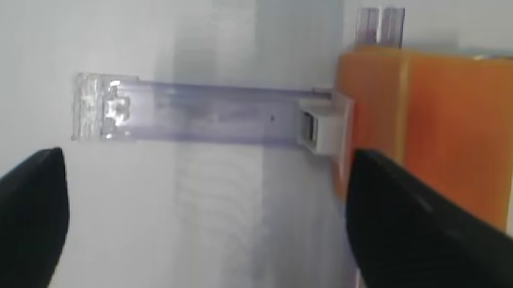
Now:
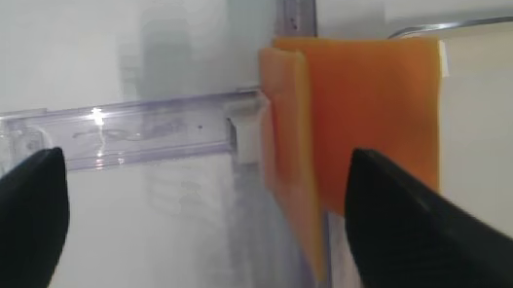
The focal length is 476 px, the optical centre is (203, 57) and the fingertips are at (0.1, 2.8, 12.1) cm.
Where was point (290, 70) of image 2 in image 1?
[394, 68]
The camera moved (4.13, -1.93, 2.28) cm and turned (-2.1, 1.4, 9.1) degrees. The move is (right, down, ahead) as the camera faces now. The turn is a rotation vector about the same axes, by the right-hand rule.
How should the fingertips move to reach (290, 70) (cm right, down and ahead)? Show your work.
Same point in image 1: (394, 68)
Lens distortion: small
With the camera's turn undone = (394, 68) rotated by (2.1, -1.4, -9.1) degrees = (379, 21)
Disparity in x = 379 - 290 = 89 px
Pixels from centre = 379 - 203 = 176 px
Depth = (focal length × move right - pixels from centre × move ahead) / disparity = (476 × 4.13 - 176 × 2.28) / 89 = (1965.88 - 401.28) / 89 = 1564.6 / 89 = 17.6 cm
Right of the camera = (x - centre x) × depth / focal length = (290 - 203) × 17.6 / 476 = 3.2 cm
Down from the camera = (y - centre y) × depth / focal length = (70 - 57) × 17.6 / 476 = 0.5 cm
Offset = (right, down, depth) - fingertips = (3.2, 0.5, 17.6) - (0.1, 2.8, 12.1) = (3.1, -2.3, 5.5) cm
Between the fingers? no
